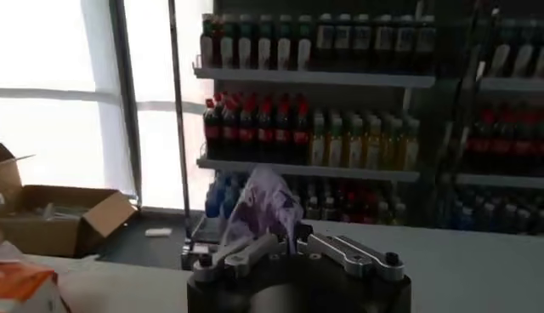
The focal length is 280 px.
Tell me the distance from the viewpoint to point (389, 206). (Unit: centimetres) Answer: 120 centimetres
